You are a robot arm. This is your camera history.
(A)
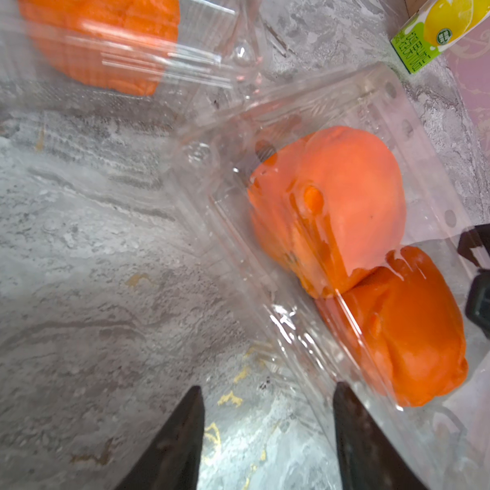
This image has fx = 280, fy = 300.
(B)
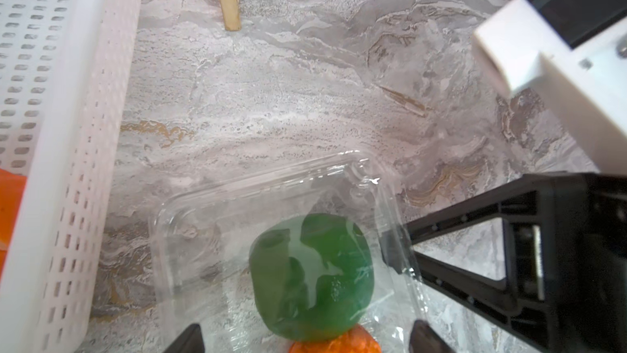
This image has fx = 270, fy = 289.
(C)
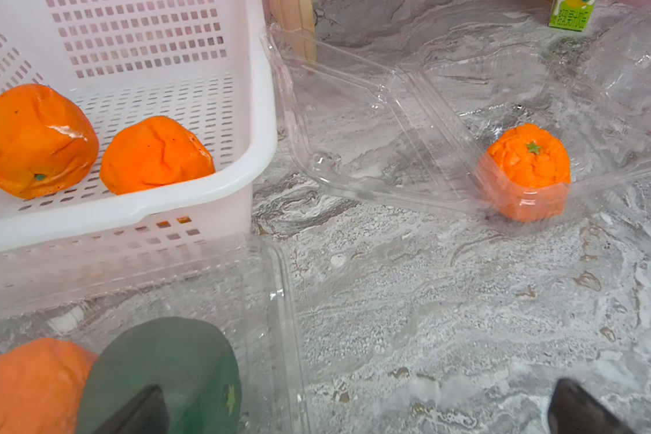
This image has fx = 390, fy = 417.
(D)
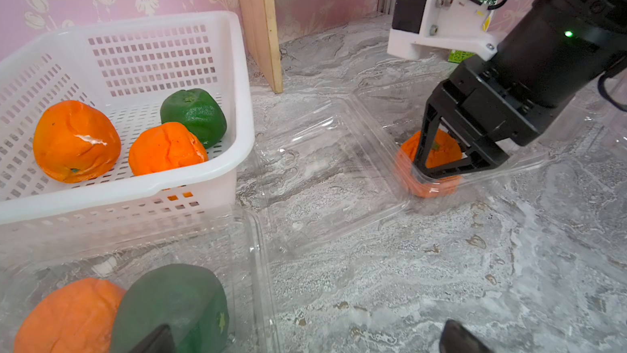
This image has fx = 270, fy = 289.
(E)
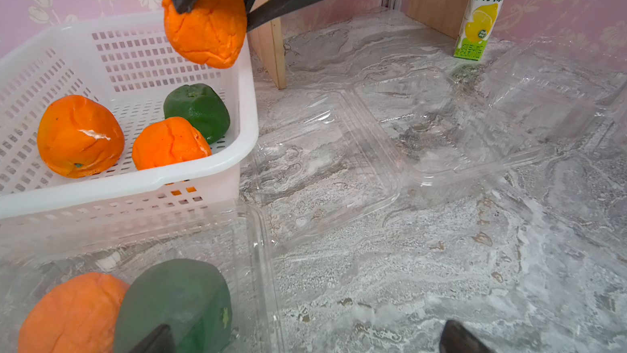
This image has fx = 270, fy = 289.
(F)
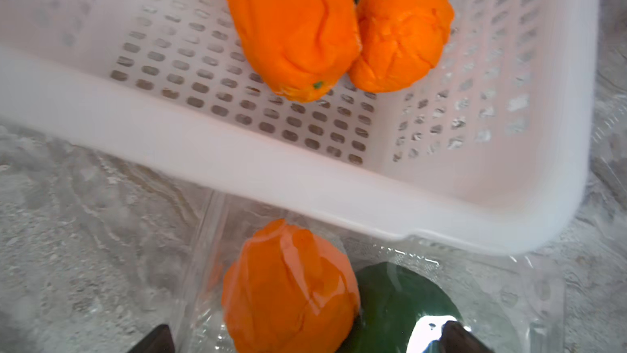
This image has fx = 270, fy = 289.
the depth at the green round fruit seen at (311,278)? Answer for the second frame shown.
roughly 13.8 cm

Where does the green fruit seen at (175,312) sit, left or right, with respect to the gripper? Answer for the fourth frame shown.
left

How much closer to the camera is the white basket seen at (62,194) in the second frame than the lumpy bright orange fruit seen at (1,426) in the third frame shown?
5.1 cm

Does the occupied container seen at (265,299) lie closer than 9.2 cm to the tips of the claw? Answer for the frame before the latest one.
nope

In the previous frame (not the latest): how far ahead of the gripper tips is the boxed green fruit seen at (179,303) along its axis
roughly 4.7 cm

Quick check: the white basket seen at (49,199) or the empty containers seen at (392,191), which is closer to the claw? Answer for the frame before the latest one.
the white basket

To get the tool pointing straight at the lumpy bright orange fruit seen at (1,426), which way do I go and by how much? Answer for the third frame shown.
left: 14.4 cm; down: 6.5 cm

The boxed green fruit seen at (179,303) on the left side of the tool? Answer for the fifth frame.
yep

